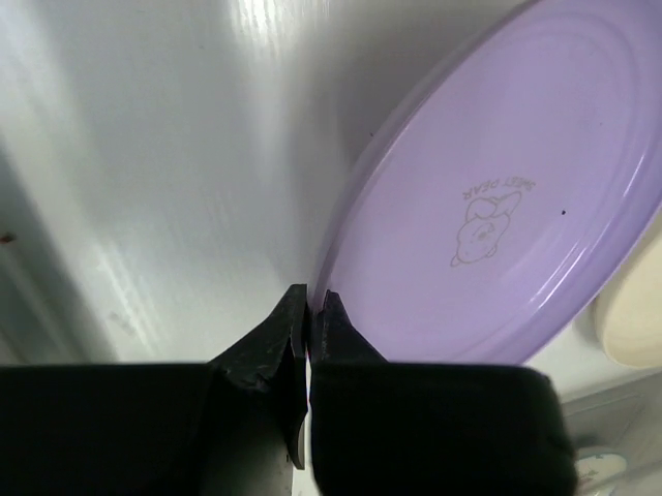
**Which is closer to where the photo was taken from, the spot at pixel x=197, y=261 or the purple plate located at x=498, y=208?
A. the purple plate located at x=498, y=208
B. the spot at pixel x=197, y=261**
A

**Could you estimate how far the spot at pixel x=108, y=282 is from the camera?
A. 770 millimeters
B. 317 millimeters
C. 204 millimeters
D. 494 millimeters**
C

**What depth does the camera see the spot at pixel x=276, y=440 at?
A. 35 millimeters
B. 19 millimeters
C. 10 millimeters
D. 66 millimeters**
D

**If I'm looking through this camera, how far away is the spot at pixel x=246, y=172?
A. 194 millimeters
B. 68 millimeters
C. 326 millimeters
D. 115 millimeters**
A

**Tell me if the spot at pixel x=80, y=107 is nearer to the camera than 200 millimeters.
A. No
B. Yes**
B

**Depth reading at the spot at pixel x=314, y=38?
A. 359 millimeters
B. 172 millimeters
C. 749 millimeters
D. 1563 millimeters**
B

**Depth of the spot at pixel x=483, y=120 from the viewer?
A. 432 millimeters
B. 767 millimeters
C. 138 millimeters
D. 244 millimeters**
C

